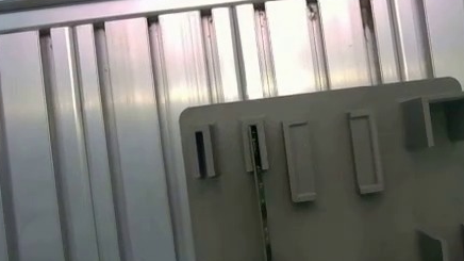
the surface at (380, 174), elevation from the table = 0.7 inches.
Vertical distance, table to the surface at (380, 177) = 0.7 inches.
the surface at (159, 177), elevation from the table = 0.0 inches.
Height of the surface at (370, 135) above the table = 0.7 inches.
